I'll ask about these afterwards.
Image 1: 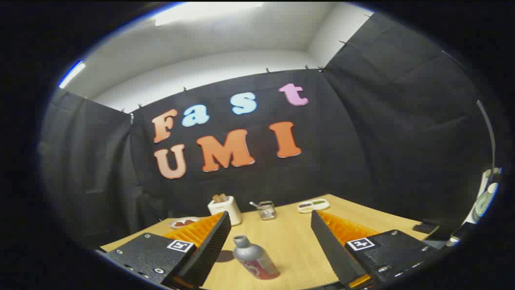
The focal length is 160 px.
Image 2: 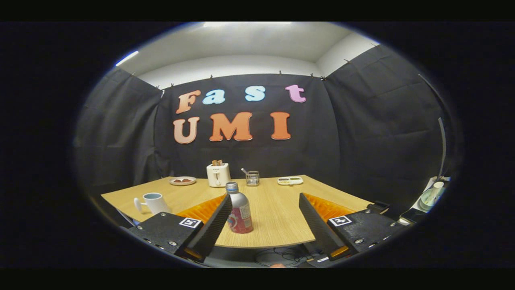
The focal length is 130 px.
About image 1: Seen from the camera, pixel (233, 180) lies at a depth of 0.972 m.
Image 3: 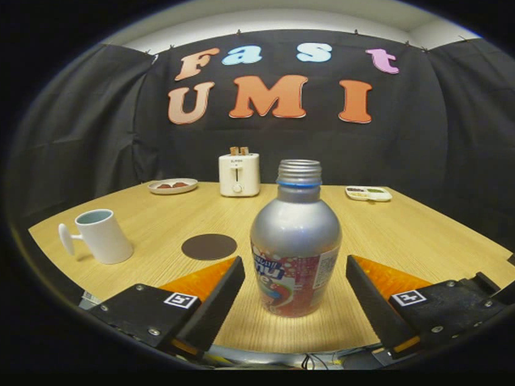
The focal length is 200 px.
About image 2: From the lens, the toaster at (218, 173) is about 0.752 m away.
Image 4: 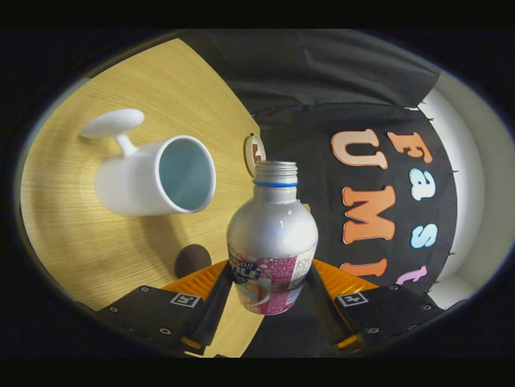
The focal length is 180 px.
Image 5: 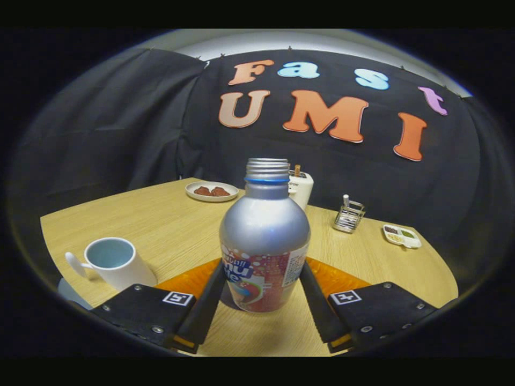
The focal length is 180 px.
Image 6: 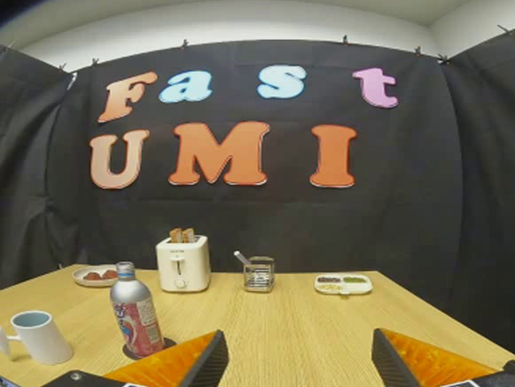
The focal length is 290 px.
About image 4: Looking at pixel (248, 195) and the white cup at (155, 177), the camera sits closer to the white cup at (155, 177).
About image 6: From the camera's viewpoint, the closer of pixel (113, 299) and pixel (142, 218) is pixel (113, 299).
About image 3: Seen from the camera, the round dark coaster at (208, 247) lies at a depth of 0.334 m.
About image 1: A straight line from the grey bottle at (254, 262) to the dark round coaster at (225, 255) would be 0.261 m long.
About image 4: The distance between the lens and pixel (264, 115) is 0.862 m.
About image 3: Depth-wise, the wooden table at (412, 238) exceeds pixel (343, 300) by 0.120 m.
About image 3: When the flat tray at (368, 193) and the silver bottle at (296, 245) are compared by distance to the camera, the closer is the silver bottle.
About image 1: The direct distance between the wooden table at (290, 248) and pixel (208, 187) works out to 0.730 m.
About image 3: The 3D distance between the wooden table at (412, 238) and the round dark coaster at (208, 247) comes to 0.403 m.
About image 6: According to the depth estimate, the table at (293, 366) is 0.366 m from the camera.
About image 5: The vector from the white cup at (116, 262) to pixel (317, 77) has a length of 0.948 m.
